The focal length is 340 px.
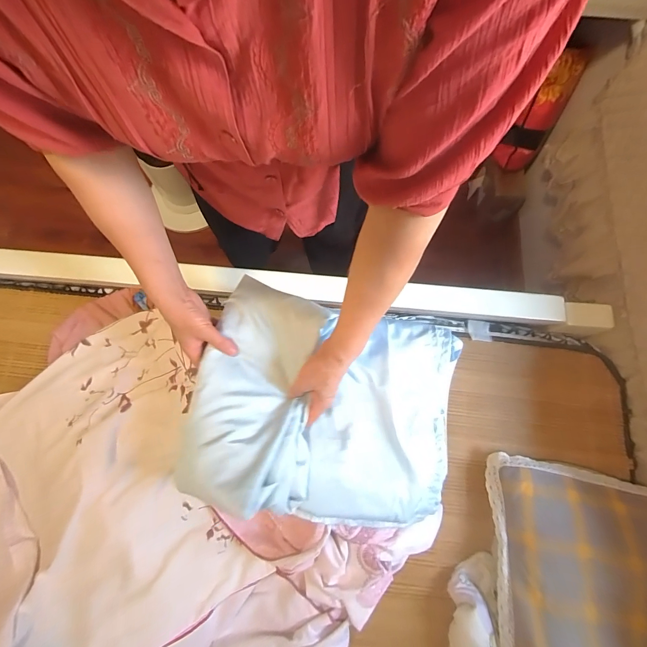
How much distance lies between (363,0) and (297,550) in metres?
0.629

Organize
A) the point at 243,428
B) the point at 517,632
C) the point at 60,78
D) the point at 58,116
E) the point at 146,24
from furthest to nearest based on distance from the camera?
the point at 517,632
the point at 243,428
the point at 58,116
the point at 60,78
the point at 146,24

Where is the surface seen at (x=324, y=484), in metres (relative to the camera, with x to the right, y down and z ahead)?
(0.001, 0.225, 0.476)

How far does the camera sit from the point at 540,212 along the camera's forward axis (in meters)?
1.041

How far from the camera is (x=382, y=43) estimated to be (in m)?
0.190

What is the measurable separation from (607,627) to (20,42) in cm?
93.5

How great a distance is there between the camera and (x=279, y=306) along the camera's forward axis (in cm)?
50.7

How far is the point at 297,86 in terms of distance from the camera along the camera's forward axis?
226 millimetres

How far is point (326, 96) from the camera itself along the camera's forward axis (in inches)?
9.09

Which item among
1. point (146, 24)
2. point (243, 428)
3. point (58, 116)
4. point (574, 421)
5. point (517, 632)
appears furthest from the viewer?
point (574, 421)

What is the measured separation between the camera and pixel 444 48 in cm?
18.2

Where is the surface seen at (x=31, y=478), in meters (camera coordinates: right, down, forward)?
(-0.523, 0.278, 0.609)

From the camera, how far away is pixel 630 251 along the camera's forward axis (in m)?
0.680

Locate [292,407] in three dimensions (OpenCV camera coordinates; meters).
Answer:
(-0.044, 0.121, 0.487)

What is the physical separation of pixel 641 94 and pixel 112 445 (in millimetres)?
1213

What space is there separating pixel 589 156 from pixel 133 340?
110.0cm

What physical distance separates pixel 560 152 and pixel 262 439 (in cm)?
104.2

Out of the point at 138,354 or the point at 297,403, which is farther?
the point at 138,354

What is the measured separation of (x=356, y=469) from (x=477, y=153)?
1.355 feet

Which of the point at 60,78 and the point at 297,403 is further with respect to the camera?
the point at 297,403

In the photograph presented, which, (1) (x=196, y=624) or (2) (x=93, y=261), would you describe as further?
(2) (x=93, y=261)

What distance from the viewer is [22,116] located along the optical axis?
280 millimetres

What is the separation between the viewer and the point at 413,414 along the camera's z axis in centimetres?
52.0
